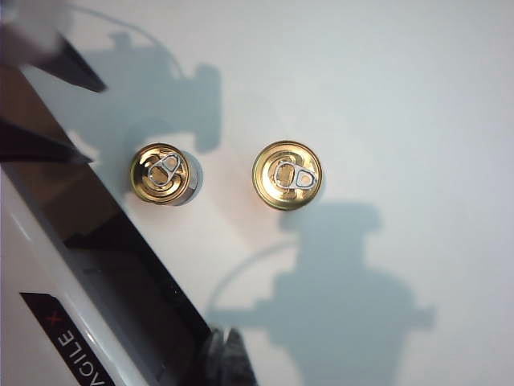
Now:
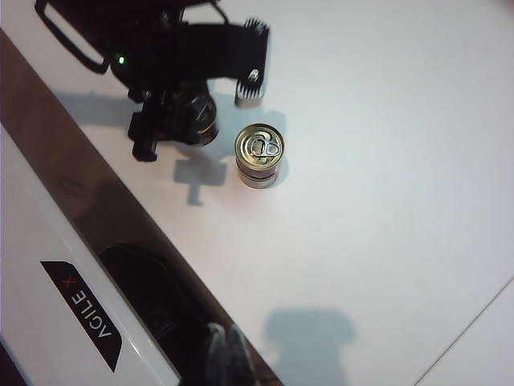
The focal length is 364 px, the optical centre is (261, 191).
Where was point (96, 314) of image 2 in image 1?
[87, 358]
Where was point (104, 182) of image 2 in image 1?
[90, 194]
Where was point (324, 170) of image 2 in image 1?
[373, 189]
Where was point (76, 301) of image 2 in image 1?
[63, 342]
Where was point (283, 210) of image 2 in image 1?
[316, 241]
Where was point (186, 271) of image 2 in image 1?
[192, 308]
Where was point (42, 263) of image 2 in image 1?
[22, 295]
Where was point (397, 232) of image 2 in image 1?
[465, 278]
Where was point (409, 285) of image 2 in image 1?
[473, 348]
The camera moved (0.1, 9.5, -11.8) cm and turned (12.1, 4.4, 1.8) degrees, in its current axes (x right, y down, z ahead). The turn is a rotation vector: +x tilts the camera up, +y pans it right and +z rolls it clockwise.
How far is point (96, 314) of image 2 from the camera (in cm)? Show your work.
In image 1: (87, 358)
Lens distortion: small
Without the rotation = (87, 358) rotated by (-12.1, -4.4, -1.8) degrees = (31, 481)
Shift in y = 481 − 314 = 167 px
Pixels from centre = 481 − 191 = 290 px
Depth = (focal length × move down − pixels from centre × move ahead) ÷ shift = (364 × 9.5 − 290 × (-11.8)) ÷ 167 = (3458 − (-3422)) ÷ 167 = 6880 ÷ 167 = 41.2 cm
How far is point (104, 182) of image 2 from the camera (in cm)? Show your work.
In image 1: (90, 194)
Lens distortion: small
Without the rotation = (90, 194) rotated by (-12.1, -4.4, -1.8) degrees = (51, 280)
Shift in y = 280 − 182 = 98 px
Pixels from centre = 280 − 191 = 89 px
Depth = (focal length × move down − pixels from centre × move ahead) ÷ shift = (364 × 9.5 − 89 × (-11.8)) ÷ 98 = (3458 − (-1050.2)) ÷ 98 = 4508.2 ÷ 98 = 46.0 cm
